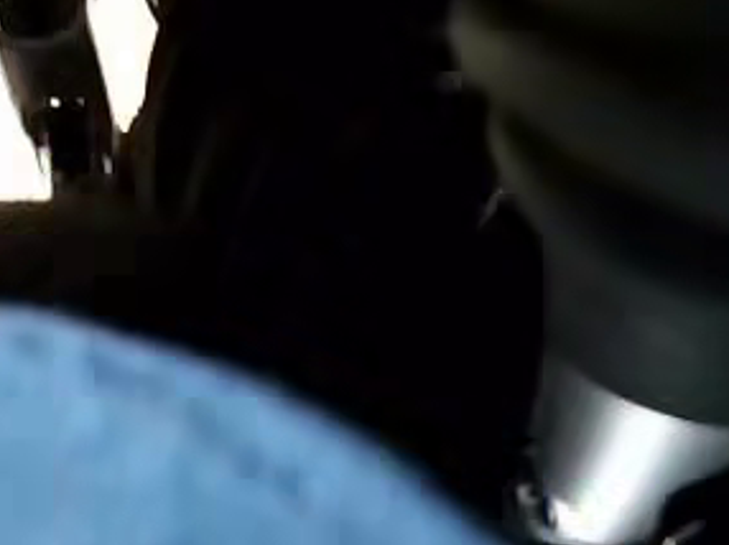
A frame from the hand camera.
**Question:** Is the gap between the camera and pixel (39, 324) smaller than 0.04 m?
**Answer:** no

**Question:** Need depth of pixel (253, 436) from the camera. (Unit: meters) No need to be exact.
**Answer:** 0.06

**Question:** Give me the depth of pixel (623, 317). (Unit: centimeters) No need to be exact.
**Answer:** 8

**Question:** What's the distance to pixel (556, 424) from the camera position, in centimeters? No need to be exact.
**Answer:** 9

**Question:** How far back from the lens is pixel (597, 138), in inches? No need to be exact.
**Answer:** 3

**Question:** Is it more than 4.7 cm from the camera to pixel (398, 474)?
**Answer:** yes

